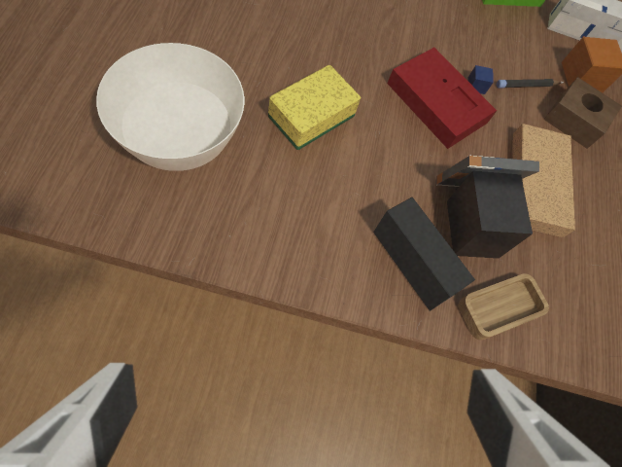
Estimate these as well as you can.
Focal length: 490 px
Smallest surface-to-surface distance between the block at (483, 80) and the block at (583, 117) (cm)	7.8
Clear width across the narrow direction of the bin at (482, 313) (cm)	3.5
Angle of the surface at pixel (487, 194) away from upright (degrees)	90
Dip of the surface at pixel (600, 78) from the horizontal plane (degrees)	90
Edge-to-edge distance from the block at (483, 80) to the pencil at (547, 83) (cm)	1.4
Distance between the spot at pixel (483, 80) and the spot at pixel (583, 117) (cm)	12.2
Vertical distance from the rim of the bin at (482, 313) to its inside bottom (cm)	1.2
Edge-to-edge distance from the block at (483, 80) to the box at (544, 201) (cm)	6.2
